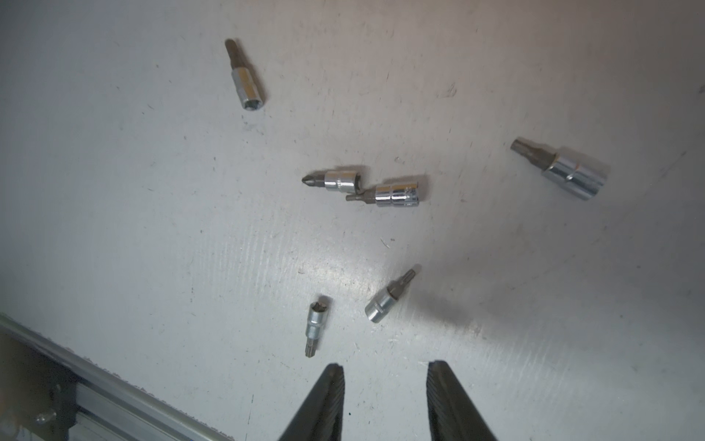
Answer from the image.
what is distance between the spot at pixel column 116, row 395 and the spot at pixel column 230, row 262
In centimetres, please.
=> 16
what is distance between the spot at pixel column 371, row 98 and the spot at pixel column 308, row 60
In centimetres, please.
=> 4
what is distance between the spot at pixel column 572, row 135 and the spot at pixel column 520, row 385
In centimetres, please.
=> 12
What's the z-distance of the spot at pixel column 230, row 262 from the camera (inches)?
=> 6
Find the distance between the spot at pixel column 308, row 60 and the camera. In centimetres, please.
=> 13
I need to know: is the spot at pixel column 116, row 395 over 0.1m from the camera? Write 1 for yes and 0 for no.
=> 1
